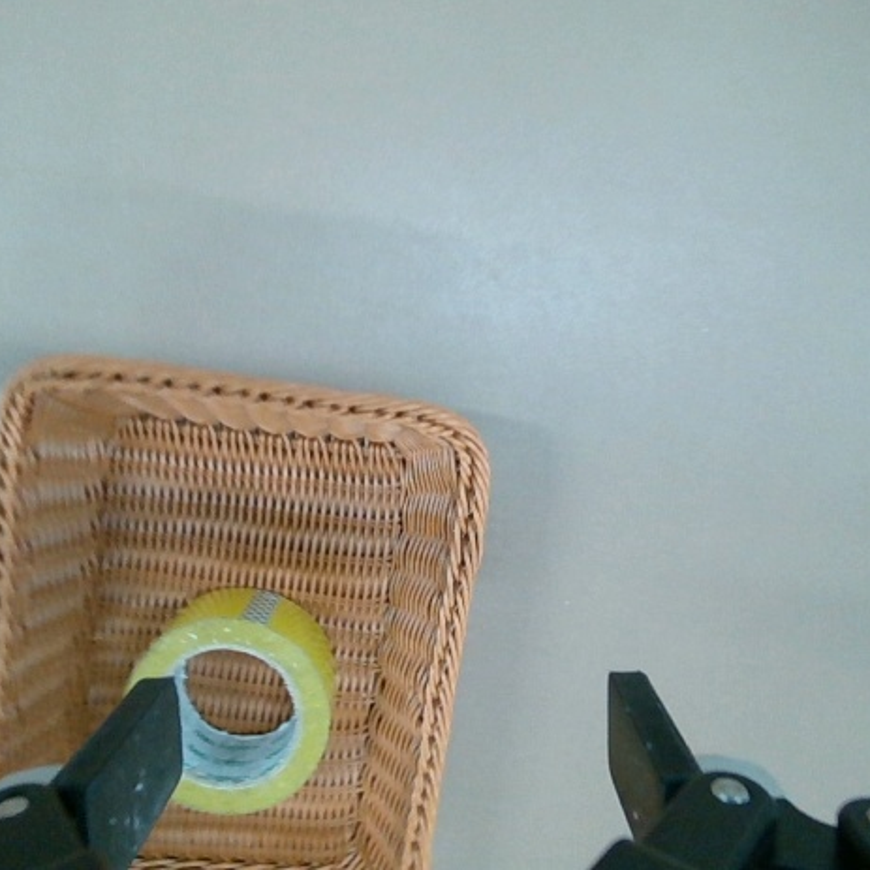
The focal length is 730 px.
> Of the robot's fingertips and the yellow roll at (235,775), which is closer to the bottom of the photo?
the yellow roll at (235,775)
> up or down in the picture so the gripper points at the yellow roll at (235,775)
down
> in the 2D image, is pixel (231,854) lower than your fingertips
yes
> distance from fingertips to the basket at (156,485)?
28.6 centimetres
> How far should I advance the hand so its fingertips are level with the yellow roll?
21.5 centimetres
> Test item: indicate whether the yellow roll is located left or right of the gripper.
left
